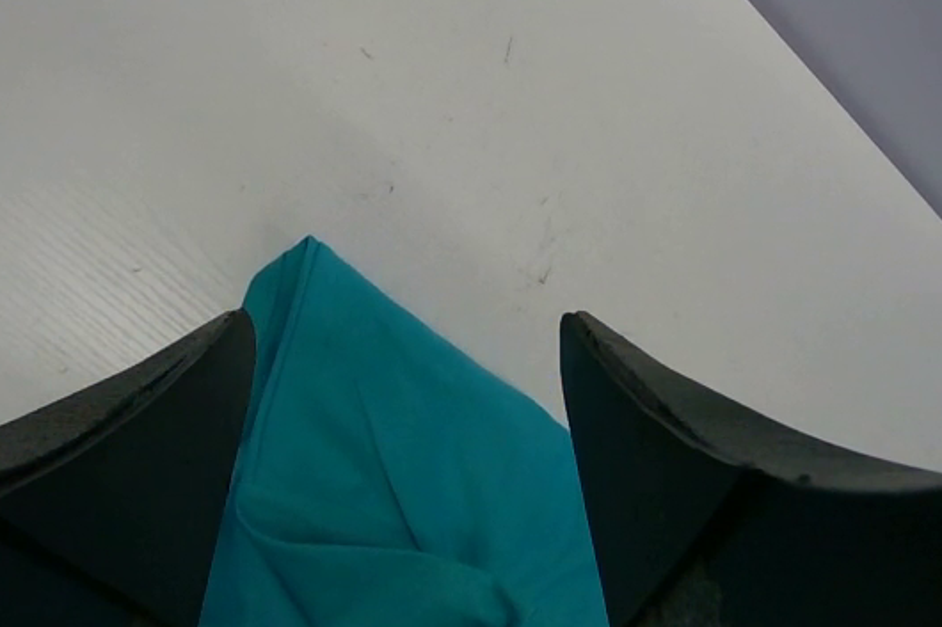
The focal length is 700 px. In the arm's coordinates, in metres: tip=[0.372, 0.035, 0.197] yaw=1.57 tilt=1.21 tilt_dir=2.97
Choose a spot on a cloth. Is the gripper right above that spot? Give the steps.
Cloth: at (406, 519)
Going straight down, the gripper lands at: (254, 385)
Offset right in the image ≈ 0.065 m
Offset up in the image ≈ -0.055 m
Image right, in the arm's axes = (cos(yaw), sin(yaw)) = (cos(1.57), sin(1.57)) = (0.001, 1.000)
Image up, in the arm's axes = (-sin(yaw), cos(yaw)) = (-1.000, 0.001)
Move = offset right · image right + offset up · image up = 0.065 · (0.001, 1.000) + (-0.055) · (-1.000, 0.001) = (0.055, 0.065) m
Goal = tip + move = (0.372, 0.035) + (0.055, 0.065) = (0.427, 0.100) m
Length of the move = √(0.055² + 0.065²) = 0.085 m
Lined up (within 0.02 m)? 0.085 ≥ 0.02, so no
